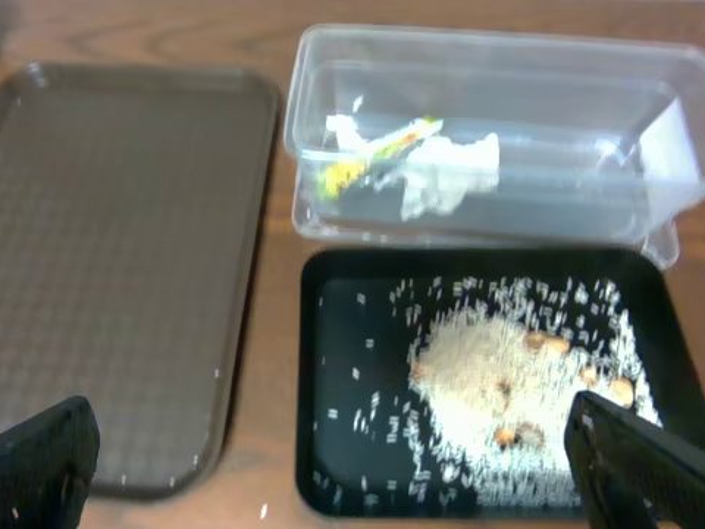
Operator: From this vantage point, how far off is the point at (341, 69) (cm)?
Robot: Looking through the camera, the point at (341, 69) is about 40.3 cm away.
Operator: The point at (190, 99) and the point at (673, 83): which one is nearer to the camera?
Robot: When the point at (190, 99) and the point at (673, 83) are compared by distance to the camera, the closer is the point at (673, 83).
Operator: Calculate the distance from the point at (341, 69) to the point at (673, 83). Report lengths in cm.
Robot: The point at (673, 83) lies at a distance from the point at (341, 69) of about 26.9 cm.
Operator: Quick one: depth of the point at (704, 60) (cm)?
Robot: The scene depth at the point at (704, 60) is 37.8 cm.
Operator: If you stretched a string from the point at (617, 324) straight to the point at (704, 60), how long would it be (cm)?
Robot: The actual distance between the point at (617, 324) and the point at (704, 60) is close to 21.1 cm.
